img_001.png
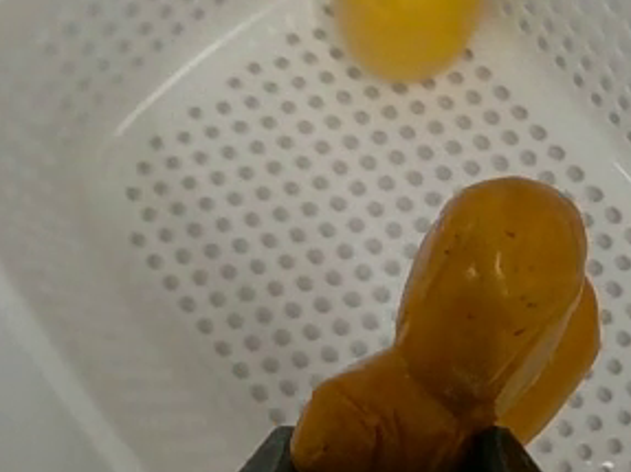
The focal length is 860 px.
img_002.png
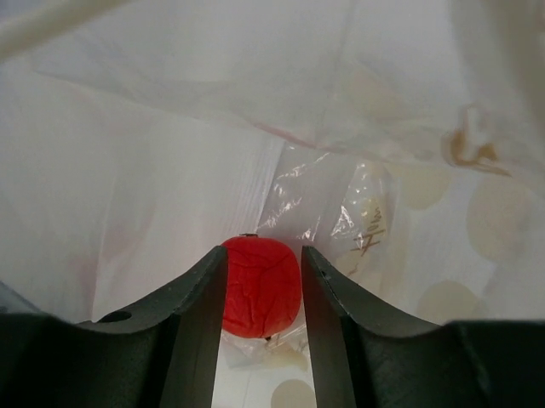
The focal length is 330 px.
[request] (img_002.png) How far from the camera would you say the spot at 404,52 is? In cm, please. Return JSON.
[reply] {"value_cm": 20.9}
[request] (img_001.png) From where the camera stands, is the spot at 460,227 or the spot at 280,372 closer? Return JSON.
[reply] {"value": "spot at 460,227"}
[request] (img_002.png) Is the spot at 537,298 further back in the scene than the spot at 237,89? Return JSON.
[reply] {"value": false}
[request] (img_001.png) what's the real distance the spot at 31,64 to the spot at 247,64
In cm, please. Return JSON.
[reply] {"value_cm": 9.1}
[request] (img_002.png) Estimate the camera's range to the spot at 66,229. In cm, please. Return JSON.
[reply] {"value_cm": 35.6}
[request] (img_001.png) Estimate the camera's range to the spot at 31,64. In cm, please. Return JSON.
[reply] {"value_cm": 33.6}
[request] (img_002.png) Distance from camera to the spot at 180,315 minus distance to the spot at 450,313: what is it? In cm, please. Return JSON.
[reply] {"value_cm": -12.8}
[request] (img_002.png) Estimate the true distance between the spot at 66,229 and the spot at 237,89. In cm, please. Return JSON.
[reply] {"value_cm": 24.4}
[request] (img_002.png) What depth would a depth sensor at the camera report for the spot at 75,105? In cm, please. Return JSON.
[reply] {"value_cm": 34.6}
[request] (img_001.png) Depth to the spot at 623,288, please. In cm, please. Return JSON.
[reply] {"value_cm": 33.9}
